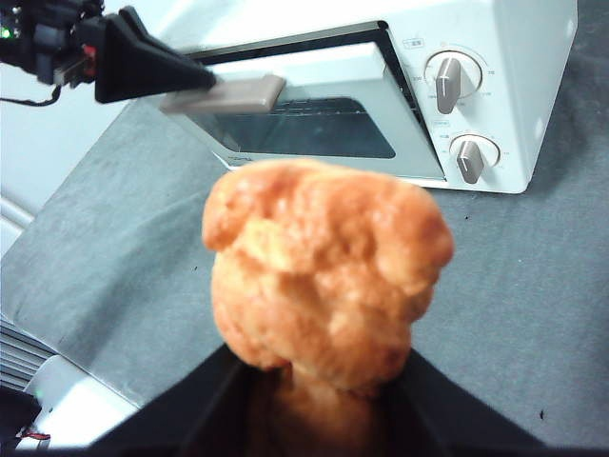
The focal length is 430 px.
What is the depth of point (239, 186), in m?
0.082
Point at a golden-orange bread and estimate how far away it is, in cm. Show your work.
Location: (333, 252)
Edges: (202, 239), (429, 300)
Size in pixels = sqrt((429 - 202)^2 + (300 - 239)^2) = 235 px
Actual size ≈ 4.6 cm
Distance = focal length * actual size / size in pixels = 430 * 4.6 / 235 = 8.4 cm
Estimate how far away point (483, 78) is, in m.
0.269
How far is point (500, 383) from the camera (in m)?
0.308
